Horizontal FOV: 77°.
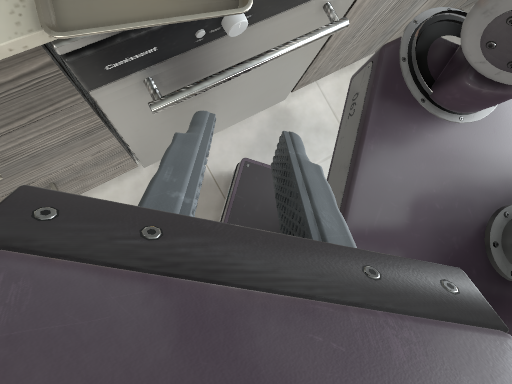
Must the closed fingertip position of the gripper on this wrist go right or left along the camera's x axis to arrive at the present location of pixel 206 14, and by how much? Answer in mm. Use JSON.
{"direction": "left", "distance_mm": 49}

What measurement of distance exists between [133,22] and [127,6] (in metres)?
0.02

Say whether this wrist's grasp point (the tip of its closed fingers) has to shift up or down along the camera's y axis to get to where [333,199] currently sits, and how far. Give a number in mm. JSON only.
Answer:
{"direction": "down", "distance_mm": 31}

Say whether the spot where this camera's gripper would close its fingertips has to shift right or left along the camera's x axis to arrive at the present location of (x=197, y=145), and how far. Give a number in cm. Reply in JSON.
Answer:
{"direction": "left", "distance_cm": 1.8}

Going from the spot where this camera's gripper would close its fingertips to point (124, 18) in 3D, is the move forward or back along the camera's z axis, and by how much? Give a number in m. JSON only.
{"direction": "forward", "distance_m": 0.178}

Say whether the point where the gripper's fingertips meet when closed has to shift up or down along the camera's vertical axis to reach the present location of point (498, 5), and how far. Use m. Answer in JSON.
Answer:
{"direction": "up", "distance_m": 0.124}

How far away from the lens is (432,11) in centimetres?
39.1

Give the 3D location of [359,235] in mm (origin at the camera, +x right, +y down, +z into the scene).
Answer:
(108, 45, 339)

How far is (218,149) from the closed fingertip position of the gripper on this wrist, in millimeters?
1132

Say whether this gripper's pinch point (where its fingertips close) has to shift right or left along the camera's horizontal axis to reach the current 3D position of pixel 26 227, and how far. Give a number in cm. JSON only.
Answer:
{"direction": "left", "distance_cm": 3.6}

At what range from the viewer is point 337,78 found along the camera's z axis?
1440 mm

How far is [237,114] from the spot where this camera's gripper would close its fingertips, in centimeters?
94.9

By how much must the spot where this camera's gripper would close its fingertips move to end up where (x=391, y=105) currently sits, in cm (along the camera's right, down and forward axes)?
(15.9, -6.9, 18.2)

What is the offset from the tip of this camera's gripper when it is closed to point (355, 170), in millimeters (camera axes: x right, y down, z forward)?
(113, 5, 165)

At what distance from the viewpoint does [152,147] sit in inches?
37.69

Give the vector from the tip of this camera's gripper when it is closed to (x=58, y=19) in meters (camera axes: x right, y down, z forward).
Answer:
(-0.205, -0.156, 0.164)

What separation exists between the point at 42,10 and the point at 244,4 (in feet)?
0.70

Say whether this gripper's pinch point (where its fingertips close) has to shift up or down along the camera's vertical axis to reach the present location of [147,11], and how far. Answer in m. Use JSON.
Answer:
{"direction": "up", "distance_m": 0.176}

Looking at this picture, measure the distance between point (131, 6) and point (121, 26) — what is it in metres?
0.04

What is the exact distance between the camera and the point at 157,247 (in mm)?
65
